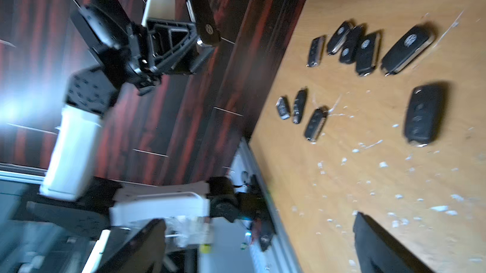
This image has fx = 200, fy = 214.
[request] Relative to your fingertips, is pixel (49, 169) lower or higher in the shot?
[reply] Higher.
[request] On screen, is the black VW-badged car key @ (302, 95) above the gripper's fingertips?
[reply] Yes.
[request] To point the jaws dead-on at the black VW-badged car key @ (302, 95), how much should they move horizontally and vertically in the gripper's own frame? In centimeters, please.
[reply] Right: 10.9 centimeters, then down: 8.9 centimeters.
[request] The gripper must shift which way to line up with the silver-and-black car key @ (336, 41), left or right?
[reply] Right.
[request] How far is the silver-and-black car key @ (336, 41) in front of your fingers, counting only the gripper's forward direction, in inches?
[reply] 14.7 inches.
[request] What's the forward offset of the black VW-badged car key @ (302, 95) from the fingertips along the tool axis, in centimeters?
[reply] 38.7 centimeters.
